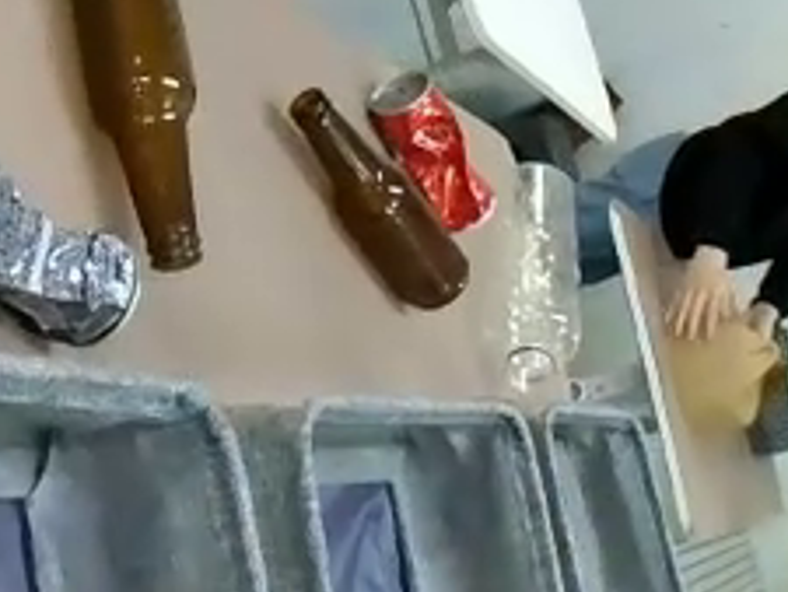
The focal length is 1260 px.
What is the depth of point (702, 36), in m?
4.062
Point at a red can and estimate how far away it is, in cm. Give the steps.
Pixel: (408, 113)
Edges: (391, 82), (482, 219)
Span in pixels = √((482 - 391)² + (219 - 82)²) = 164 px
Physical span ≈ 12.9 cm
Distance = focal length · physical span / span in pixels = 1260 · 12.9 / 164 = 99.1 cm
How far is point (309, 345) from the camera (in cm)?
77.4
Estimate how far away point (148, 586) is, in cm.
49.1
